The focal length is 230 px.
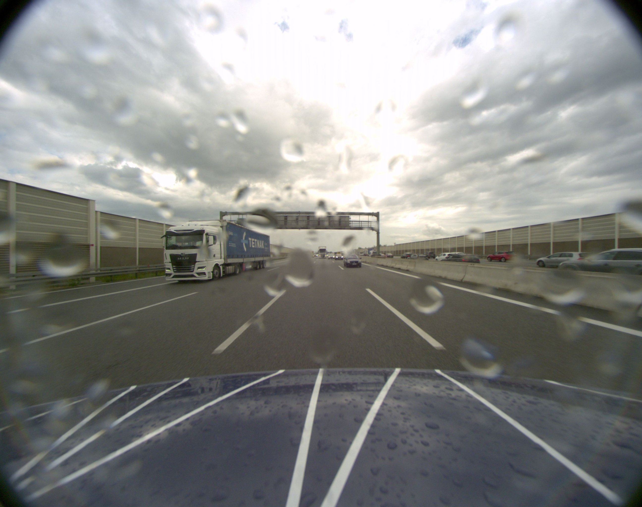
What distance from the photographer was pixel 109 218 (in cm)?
2058

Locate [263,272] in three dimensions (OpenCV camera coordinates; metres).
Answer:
(-5.30, 1.53, 20.37)

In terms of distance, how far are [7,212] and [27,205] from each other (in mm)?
928

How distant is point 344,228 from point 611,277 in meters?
29.5

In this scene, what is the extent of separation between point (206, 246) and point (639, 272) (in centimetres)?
2026

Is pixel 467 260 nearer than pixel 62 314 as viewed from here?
No

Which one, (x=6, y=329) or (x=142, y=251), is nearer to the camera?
(x=6, y=329)

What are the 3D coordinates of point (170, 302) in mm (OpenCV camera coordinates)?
(-5602, 1719, 8318)

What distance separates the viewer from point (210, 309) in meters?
7.04

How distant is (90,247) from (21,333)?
44.3 feet

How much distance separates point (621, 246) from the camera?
2597 cm

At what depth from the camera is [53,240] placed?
43.6 ft

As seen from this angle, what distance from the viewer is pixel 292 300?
804cm

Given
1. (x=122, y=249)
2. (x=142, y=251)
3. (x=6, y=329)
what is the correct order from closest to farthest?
1. (x=6, y=329)
2. (x=122, y=249)
3. (x=142, y=251)

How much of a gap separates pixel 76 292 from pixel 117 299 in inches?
170

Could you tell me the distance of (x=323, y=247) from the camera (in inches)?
3015

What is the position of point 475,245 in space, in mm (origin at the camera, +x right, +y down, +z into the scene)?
(36972, -2595, 54260)

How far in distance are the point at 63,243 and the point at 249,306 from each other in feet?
49.6

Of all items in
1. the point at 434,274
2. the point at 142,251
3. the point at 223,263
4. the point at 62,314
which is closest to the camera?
the point at 62,314

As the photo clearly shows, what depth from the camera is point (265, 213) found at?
37.7 m

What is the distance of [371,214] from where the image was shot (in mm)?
37601

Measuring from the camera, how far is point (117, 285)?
1414 centimetres

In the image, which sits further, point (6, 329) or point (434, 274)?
point (434, 274)
